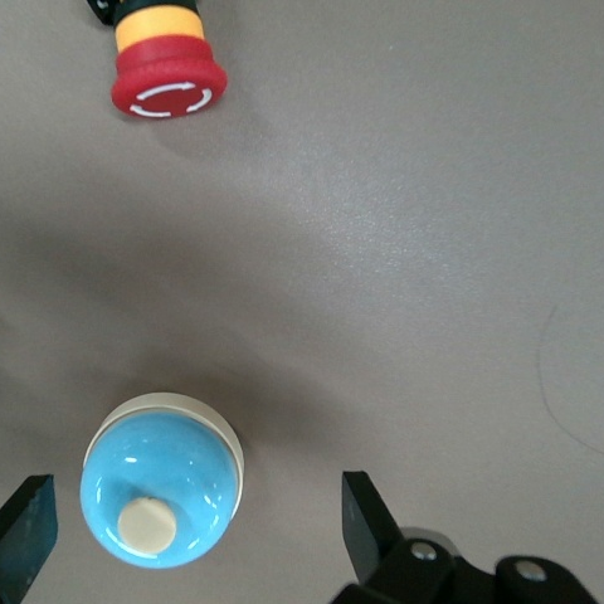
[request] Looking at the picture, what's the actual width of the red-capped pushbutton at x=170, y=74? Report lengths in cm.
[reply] roughly 3.4 centimeters
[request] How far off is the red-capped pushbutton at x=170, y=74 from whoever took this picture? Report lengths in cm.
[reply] roughly 14.5 centimeters
